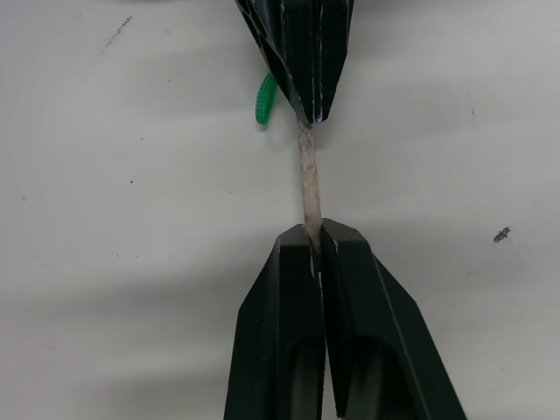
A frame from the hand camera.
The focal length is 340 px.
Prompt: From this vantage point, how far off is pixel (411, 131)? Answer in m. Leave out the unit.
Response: 0.122

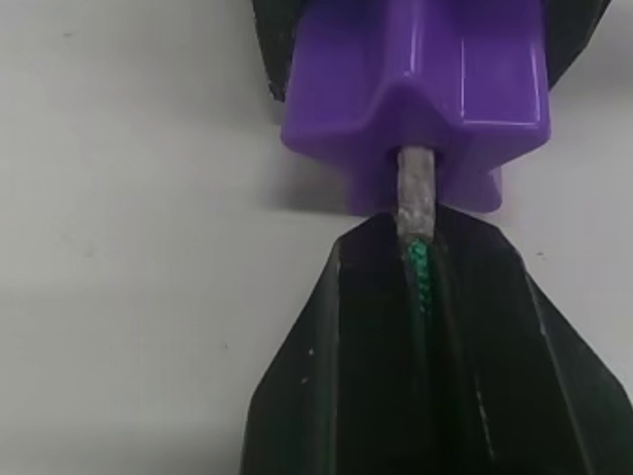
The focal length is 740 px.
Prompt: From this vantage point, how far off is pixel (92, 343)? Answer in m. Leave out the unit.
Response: 0.096

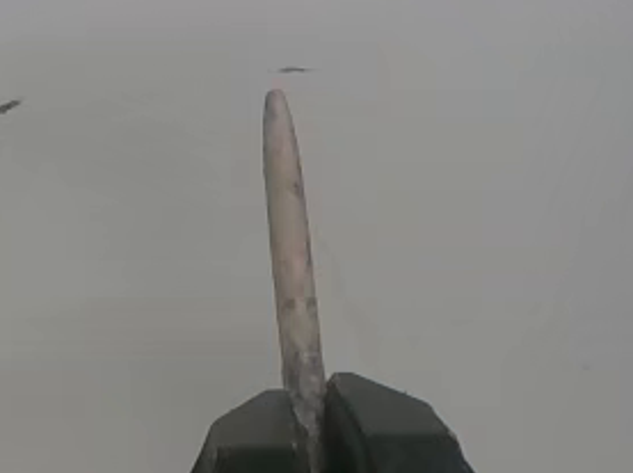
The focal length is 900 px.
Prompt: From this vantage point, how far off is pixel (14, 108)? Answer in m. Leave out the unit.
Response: 0.187

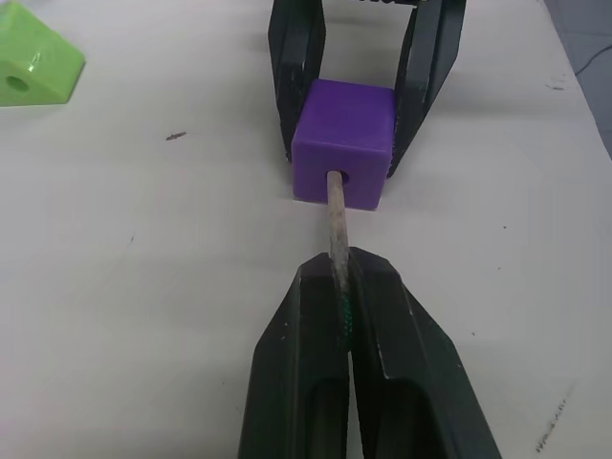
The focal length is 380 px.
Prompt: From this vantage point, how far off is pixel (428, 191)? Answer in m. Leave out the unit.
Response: 0.130

